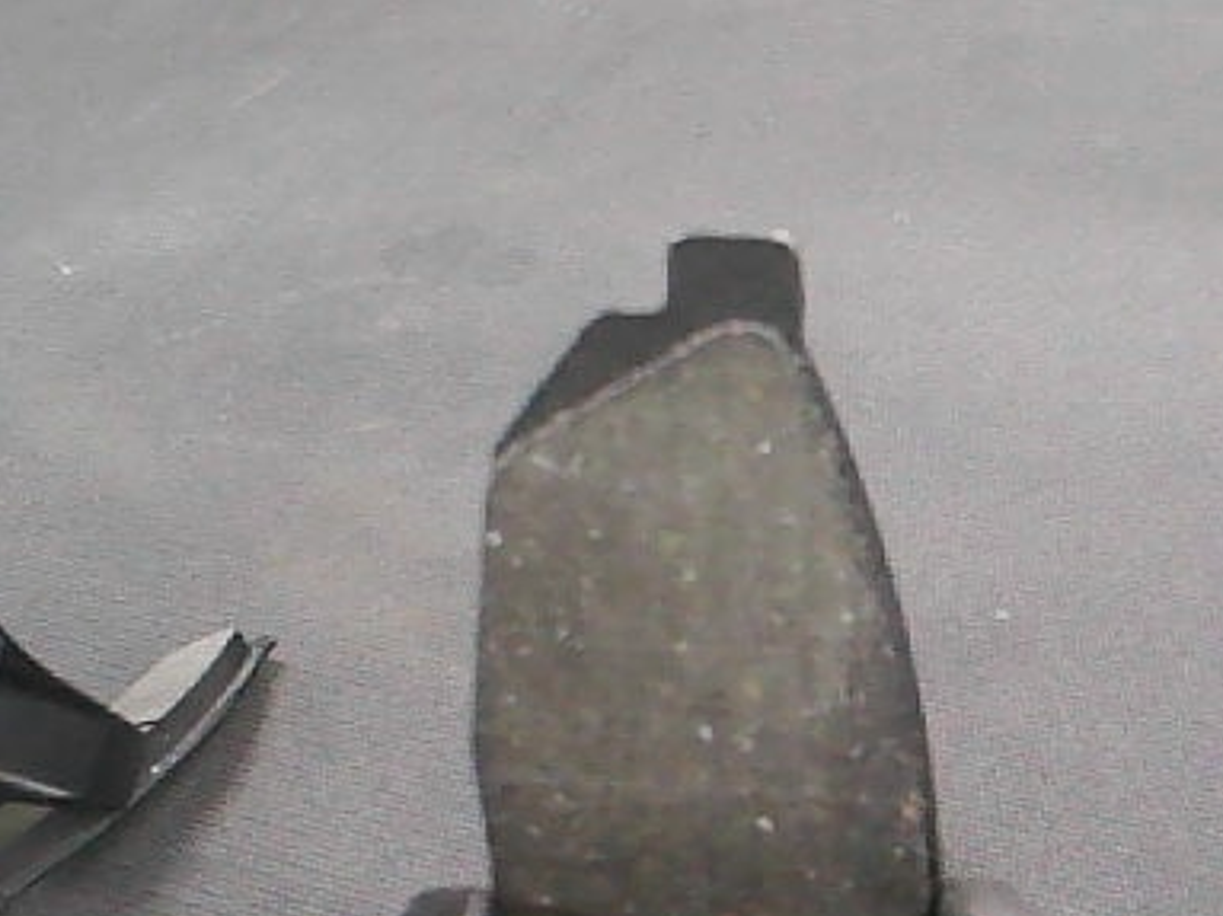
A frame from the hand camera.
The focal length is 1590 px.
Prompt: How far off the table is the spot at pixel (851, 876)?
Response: 23 centimetres.

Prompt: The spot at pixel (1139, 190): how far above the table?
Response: 0 centimetres.

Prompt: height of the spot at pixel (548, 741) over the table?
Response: 24 centimetres.

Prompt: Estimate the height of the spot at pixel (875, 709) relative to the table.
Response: 24 centimetres.

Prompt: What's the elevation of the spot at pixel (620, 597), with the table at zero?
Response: 25 centimetres.

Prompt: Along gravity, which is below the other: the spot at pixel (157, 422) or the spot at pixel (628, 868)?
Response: The spot at pixel (157, 422).

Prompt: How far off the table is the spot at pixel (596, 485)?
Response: 25 centimetres.

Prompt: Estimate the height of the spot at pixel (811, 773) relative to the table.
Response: 23 centimetres.

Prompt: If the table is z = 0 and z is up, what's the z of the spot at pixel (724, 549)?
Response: 25 centimetres.

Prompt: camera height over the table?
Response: 33 centimetres.

